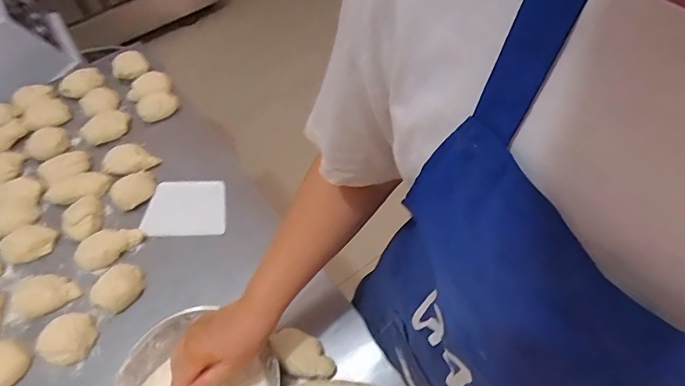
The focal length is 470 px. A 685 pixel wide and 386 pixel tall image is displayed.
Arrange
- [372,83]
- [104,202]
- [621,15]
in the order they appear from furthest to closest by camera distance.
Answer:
[104,202] > [372,83] > [621,15]

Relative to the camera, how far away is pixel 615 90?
0.195 m

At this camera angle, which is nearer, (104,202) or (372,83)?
(372,83)

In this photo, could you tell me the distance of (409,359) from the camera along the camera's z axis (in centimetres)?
48.4

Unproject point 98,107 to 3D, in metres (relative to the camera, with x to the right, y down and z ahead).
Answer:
(-0.428, -0.150, 0.821)

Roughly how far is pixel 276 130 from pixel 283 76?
0.261m

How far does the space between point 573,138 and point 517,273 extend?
2.80 inches

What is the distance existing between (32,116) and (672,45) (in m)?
0.912

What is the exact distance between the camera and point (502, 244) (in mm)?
240

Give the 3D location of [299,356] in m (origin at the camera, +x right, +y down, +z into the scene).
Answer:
(-0.054, 0.203, 0.581)

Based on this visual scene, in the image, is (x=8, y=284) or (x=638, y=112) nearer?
(x=638, y=112)

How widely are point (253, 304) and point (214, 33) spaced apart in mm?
1586

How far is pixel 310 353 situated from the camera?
0.587 meters

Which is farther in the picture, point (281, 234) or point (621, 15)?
point (281, 234)

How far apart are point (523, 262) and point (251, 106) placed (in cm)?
187.3

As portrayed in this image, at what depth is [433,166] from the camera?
0.897ft

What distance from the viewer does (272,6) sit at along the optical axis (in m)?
1.971

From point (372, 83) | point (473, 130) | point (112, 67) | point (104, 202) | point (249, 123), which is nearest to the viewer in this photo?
point (473, 130)

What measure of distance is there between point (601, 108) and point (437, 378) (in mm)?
326

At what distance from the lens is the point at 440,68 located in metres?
0.245

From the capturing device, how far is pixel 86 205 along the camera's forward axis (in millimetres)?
700

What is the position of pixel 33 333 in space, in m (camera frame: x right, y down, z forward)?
(-0.416, 0.189, 0.630)

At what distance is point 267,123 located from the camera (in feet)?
6.674
